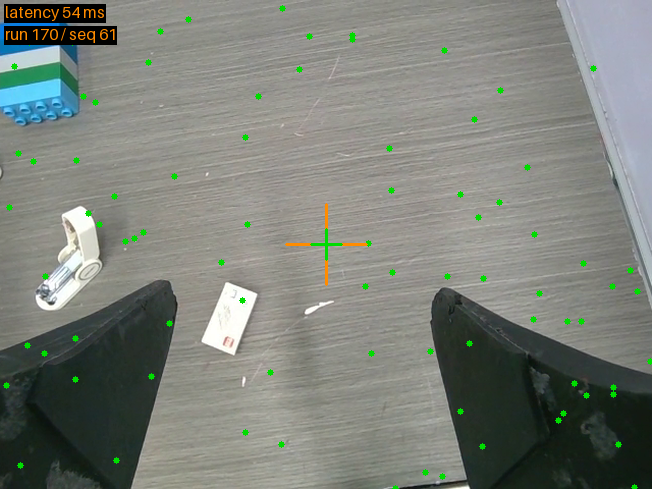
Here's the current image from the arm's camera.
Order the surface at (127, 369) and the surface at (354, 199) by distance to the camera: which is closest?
the surface at (127, 369)

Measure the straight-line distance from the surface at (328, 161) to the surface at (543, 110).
around 8.3 inches

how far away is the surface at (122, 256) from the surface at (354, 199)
around 8.6 inches

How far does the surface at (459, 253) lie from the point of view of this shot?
around 15.6 inches

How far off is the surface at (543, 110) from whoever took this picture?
around 16.8 inches

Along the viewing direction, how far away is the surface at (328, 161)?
around 16.4 inches

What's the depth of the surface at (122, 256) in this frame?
around 15.7 inches

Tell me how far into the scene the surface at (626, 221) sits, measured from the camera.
around 15.9 inches

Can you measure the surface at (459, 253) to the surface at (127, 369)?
around 13.1 inches

